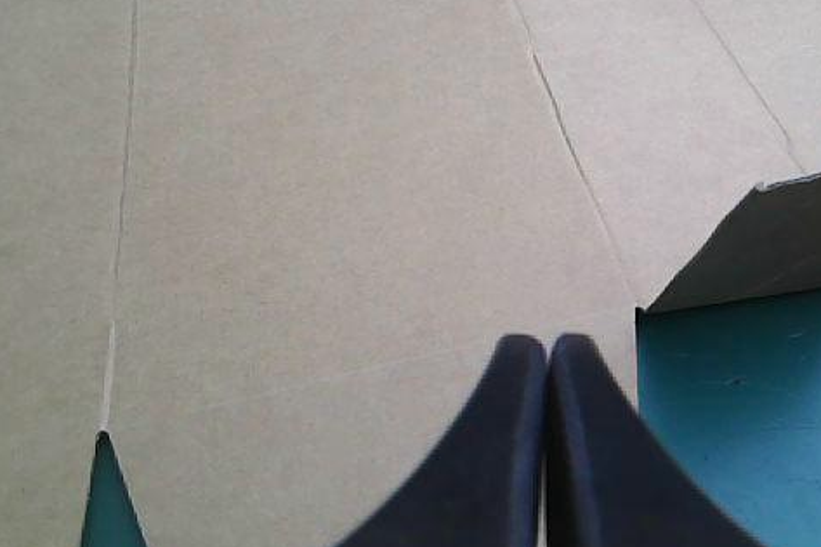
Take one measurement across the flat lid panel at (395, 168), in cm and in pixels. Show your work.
Physical size ≈ 19.2 cm
Edges: (121, 283), (547, 105)
Apparent size = sqrt((547 - 121)^2 + (283 - 105)^2) = 462 px
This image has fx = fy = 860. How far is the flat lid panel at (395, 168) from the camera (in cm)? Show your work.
Distance = focal length * physical size / apparent size = 860 * 19.2 / 462 = 35.7 cm
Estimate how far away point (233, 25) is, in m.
0.43
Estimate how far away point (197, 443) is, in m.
0.28
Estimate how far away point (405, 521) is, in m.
0.07
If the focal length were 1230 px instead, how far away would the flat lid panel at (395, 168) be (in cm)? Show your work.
Distance = focal length * physical size / apparent size = 1230 * 19.2 / 462 = 51.1 cm
